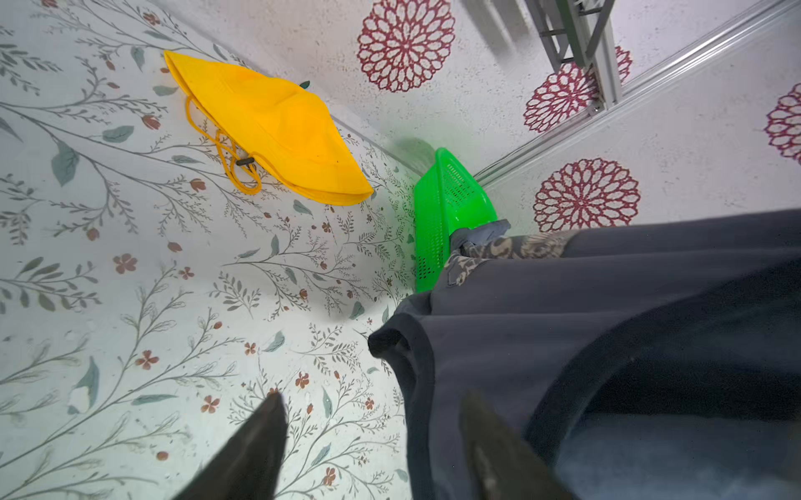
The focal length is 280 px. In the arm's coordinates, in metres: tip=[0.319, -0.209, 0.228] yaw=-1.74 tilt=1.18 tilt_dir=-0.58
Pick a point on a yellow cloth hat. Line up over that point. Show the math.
Yellow cloth hat: pixel (273, 118)
Spot straight below the gripper: (184, 424)
Gap right in the picture: about -0.004 m
Gap up in the picture: about 0.341 m
Picture right, in the arm's axes = (cos(yaw), sin(yaw)) = (cos(-1.74), sin(-1.74)) = (-0.168, -0.986)
Picture up, in the arm's axes = (-sin(yaw), cos(yaw)) = (0.986, -0.168)
Move = gap right * picture right + gap up * picture up = -0.004 * (-0.168, -0.986) + 0.341 * (0.986, -0.168) = (0.337, -0.053) m
Goal = tip + move = (0.319, -0.209) + (0.337, -0.053) = (0.656, -0.262) m
Distance to move = sqrt(0.337^2 + (-0.053)^2) = 0.341 m
Already lined up (within 0.02 m)? 0.341 >= 0.02, so no
